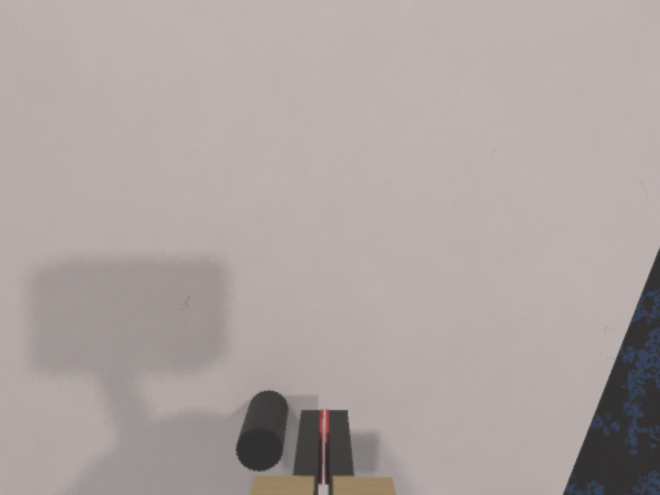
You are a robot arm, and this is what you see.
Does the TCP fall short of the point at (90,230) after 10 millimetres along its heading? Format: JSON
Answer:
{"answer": true}
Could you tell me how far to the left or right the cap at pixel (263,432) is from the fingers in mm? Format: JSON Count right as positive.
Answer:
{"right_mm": -24}
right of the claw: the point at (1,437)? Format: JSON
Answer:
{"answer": false}
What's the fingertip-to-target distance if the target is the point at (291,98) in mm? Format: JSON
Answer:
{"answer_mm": 140}
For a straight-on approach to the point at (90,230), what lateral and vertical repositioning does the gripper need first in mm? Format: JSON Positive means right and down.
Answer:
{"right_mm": -103, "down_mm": -80}
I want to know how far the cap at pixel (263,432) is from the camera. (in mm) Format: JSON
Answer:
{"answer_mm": 147}
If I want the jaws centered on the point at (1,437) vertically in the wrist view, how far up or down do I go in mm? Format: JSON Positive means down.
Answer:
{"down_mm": 17}
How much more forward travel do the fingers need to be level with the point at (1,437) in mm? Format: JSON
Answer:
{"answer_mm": 24}
